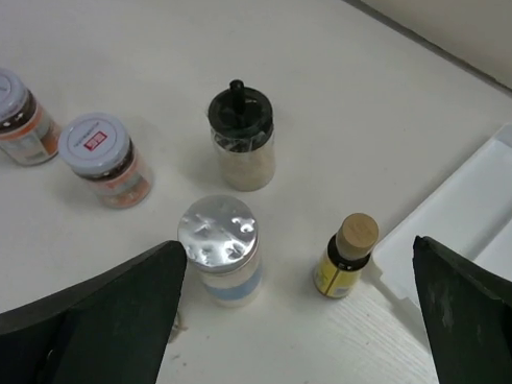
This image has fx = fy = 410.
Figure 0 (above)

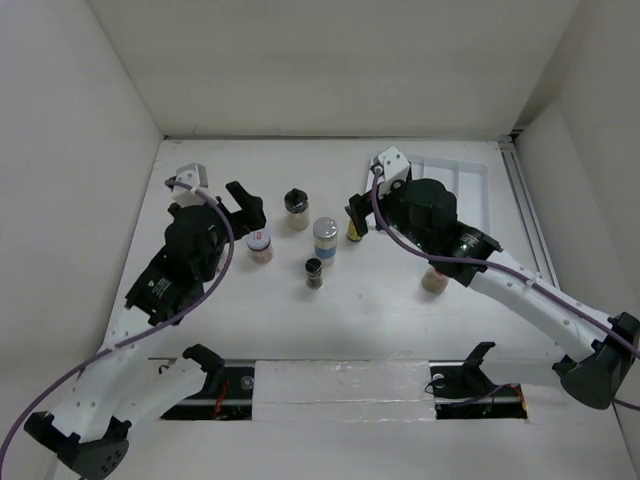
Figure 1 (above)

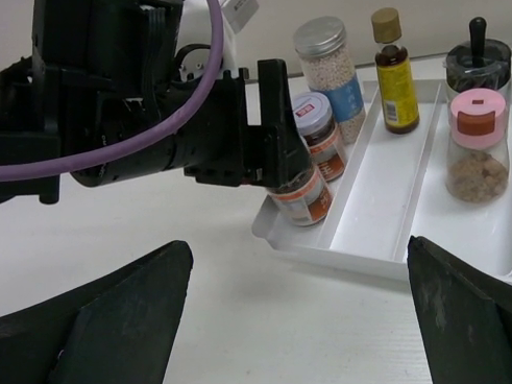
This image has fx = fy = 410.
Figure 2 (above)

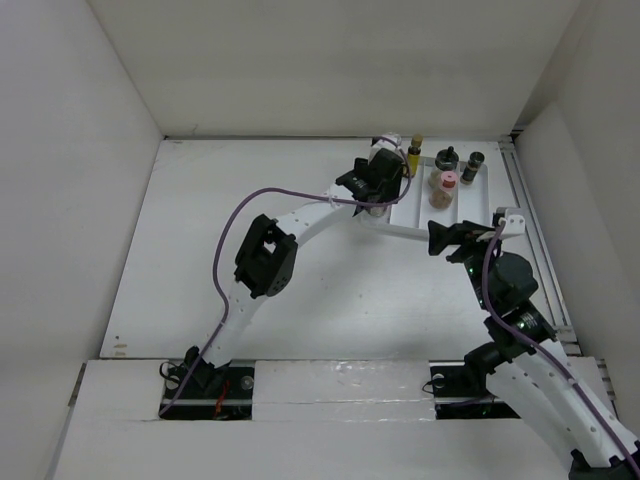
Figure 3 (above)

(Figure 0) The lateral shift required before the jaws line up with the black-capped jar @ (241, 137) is 5.9 centimeters to the left.
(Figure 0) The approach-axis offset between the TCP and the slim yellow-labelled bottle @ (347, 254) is 8.7 centimeters.
